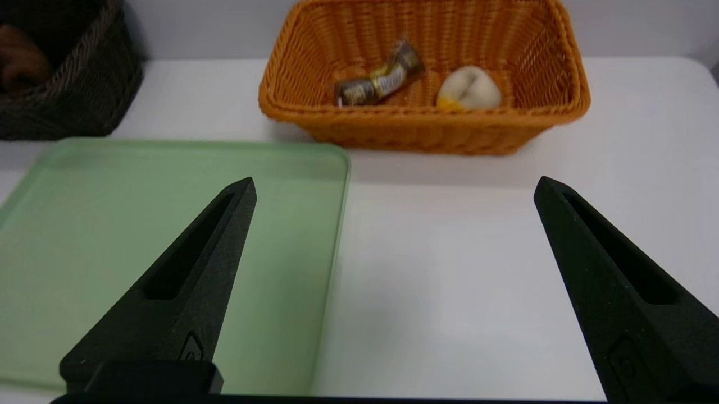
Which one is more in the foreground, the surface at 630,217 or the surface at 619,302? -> surface at 619,302
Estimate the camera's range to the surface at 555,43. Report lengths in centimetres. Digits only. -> 35.6
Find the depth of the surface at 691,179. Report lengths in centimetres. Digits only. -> 35.5
